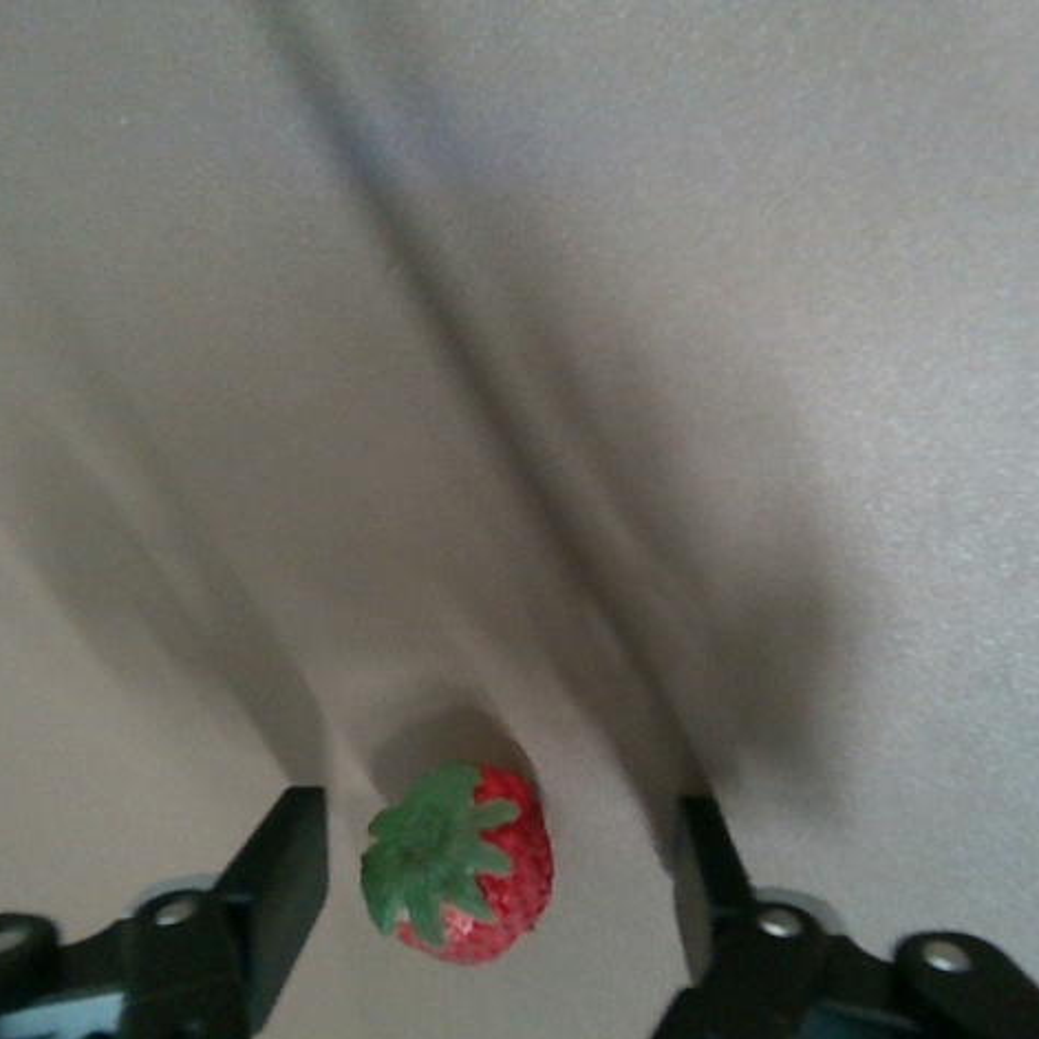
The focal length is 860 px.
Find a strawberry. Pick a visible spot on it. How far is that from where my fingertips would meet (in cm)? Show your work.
Where the fingertips would meet: at (498, 862), depth ≈ 16.4 cm
Strawberry: at (459, 861), depth ≈ 13.2 cm
Ahead = object depth − fingertip depth = 13.2 − 16.4 = -3.2 cm
Right of the fingertips ≈ -0.4 cm
Down from the fingertips ≈ -1.2 cm
Distance = √(ahead² + right² + down²) = √((-3.2)² + (-0.4)² + (-1.2)²) = 3.4 cm
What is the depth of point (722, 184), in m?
0.114
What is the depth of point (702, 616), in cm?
13.5
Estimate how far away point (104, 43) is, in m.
0.125
